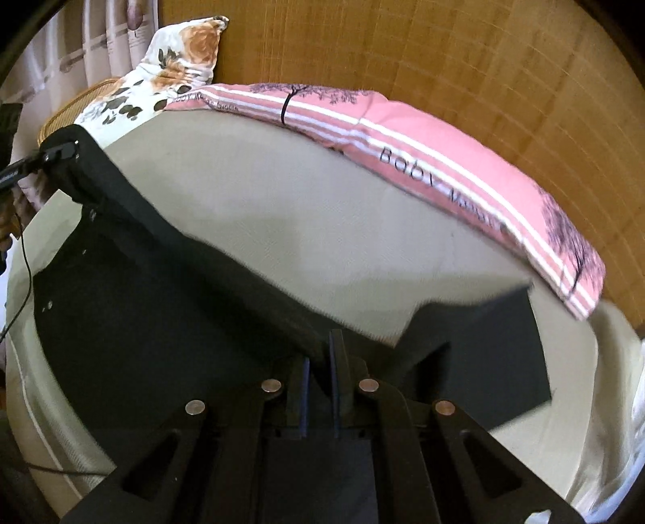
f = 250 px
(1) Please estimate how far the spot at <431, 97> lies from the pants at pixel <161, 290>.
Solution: Roughly 53.5 cm
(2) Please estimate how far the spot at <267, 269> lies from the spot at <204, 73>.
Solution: Roughly 71.3 cm
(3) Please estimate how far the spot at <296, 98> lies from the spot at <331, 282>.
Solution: Roughly 32.4 cm
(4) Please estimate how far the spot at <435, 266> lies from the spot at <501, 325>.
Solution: Roughly 11.5 cm
